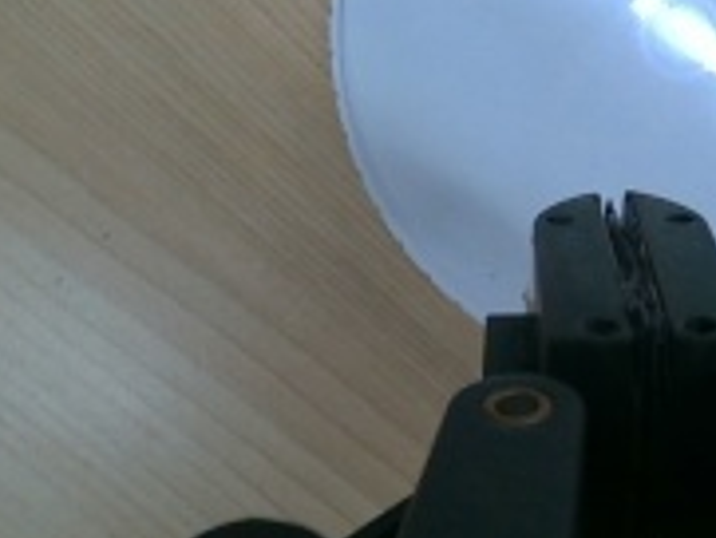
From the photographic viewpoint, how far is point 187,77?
0.235 meters

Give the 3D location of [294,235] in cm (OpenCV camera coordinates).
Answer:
(-1.5, -0.9, 23.4)

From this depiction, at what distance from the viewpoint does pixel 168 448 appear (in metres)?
0.252

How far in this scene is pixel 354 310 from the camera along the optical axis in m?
0.232

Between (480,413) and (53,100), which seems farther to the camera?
(53,100)

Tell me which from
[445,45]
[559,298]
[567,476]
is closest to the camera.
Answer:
[567,476]

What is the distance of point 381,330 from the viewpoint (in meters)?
0.231

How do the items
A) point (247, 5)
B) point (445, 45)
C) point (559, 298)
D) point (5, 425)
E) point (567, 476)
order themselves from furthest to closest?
1. point (5, 425)
2. point (247, 5)
3. point (445, 45)
4. point (559, 298)
5. point (567, 476)

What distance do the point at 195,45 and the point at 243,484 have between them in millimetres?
118

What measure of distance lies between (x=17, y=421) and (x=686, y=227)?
0.688 ft

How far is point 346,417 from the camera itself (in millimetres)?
237

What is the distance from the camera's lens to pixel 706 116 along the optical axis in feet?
0.635

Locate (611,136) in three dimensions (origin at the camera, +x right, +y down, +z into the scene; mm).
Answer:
(61, -32, 200)

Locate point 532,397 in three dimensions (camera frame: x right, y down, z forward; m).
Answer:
(0.015, 0.011, 0.074)

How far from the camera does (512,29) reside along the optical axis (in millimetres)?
203

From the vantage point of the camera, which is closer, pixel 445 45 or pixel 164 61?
pixel 445 45

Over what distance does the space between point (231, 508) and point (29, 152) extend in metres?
0.110

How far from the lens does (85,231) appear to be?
0.248 metres

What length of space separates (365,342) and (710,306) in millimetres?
155

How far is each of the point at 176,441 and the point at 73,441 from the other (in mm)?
29

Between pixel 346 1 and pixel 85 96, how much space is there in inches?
3.05

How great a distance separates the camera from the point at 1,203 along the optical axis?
25.3 cm

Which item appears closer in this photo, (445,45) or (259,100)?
(445,45)
